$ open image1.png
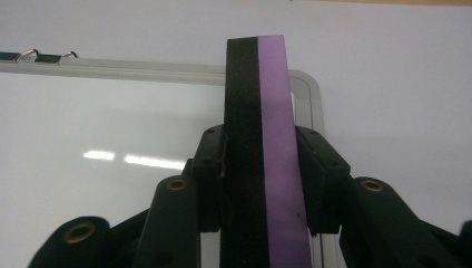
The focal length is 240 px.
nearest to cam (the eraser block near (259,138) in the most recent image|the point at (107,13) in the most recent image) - the eraser block near (259,138) in the most recent image
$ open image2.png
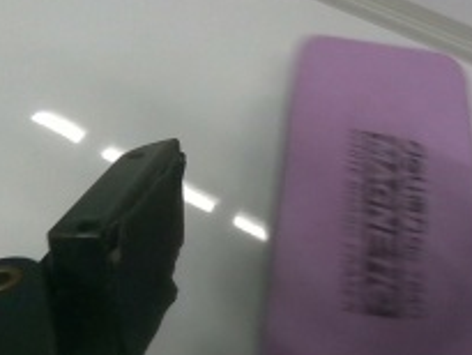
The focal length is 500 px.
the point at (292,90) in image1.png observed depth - 16.6 cm
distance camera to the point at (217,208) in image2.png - 14.6 cm
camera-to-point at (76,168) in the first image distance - 14.1 cm
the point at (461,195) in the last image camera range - 12.7 cm
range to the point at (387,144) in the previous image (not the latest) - 15.8 cm
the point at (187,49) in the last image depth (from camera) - 17.3 cm
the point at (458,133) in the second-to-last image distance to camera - 16.2 cm
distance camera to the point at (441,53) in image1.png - 19.9 cm
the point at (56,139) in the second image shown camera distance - 15.5 cm
